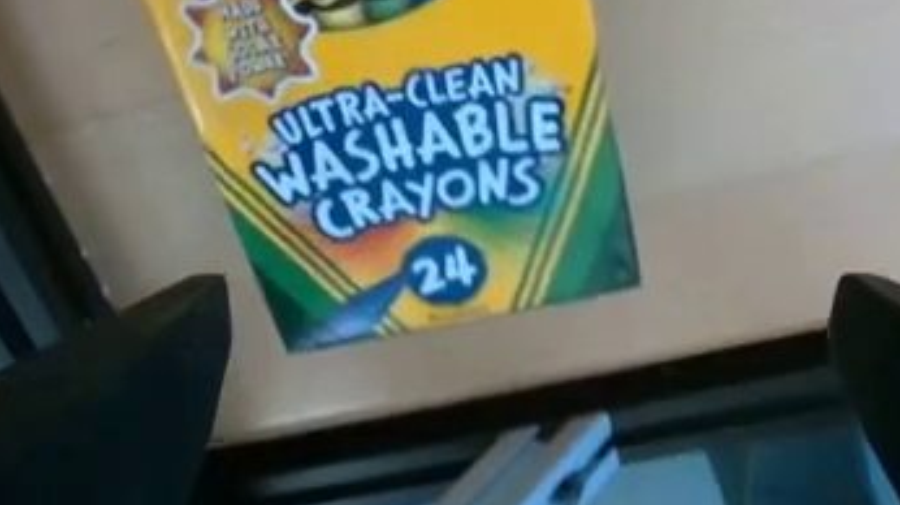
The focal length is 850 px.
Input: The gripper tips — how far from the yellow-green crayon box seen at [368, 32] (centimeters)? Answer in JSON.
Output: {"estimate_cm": 5.4}
